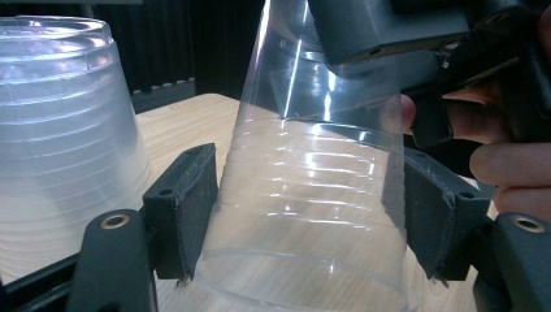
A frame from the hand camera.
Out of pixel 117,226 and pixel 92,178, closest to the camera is pixel 117,226.
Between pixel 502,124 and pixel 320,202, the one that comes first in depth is pixel 320,202.
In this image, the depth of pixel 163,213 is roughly 0.07 m.
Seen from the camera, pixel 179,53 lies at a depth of 2.34 m.
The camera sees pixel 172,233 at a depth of 0.07 m.
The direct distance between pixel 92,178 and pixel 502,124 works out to 0.18 m.
